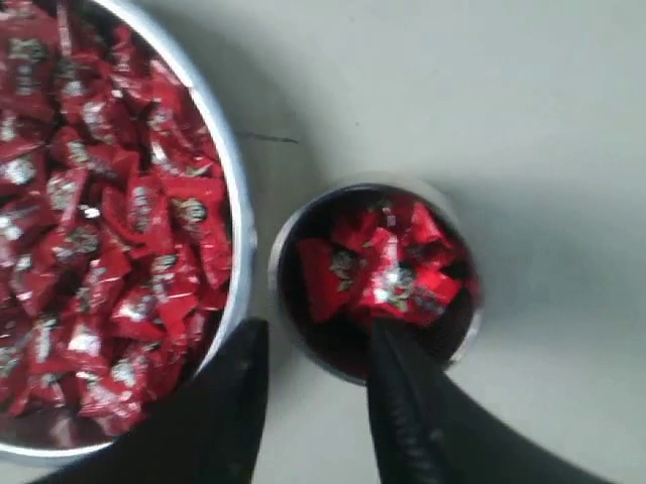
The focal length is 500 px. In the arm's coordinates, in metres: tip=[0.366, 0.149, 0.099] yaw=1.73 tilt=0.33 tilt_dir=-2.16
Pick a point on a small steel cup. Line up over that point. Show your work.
Small steel cup: at (289, 237)
Going straight down, the gripper lands at: (354, 293)
Gap right in the picture ≈ -0.020 m
Gap up in the picture ≈ 0.021 m
Picture right, in the arm's axes = (cos(yaw), sin(yaw)) = (cos(1.73), sin(1.73)) = (-0.159, 0.987)
Picture up, in the arm's axes = (-sin(yaw), cos(yaw)) = (-0.987, -0.159)
Move = gap right × picture right + gap up × picture up = -0.020 × (-0.159, 0.987) + 0.021 × (-0.987, -0.159) = (-0.018, -0.023) m
New position = tip + move = (0.366, 0.149) + (-0.018, -0.023) = (0.348, 0.126) m
Length of the move = √((-0.018)² + (-0.023)²) = 0.029 m
Lined up before moving (within 0.02 m)? 0.029 ≥ 0.02, so no
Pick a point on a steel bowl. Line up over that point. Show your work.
Steel bowl: at (235, 216)
Going straight down, the gripper lands at: (354, 293)
Gap right in the picture ≈ -0.054 m
Gap up in the picture ≈ 0.022 m
Picture right, in the arm's axes = (cos(yaw), sin(yaw)) = (cos(1.73), sin(1.73)) = (-0.159, 0.987)
Picture up, in the arm's axes = (-sin(yaw), cos(yaw)) = (-0.987, -0.159)
Move = gap right × picture right + gap up × picture up = -0.054 × (-0.159, 0.987) + 0.022 × (-0.987, -0.159) = (-0.013, -0.057) m
New position = tip + move = (0.366, 0.149) + (-0.013, -0.057) = (0.353, 0.092) m
Length of the move = √((-0.013)² + (-0.057)²) = 0.058 m
Lined up before moving (within 0.02 m)? 0.058 ≥ 0.02, so no
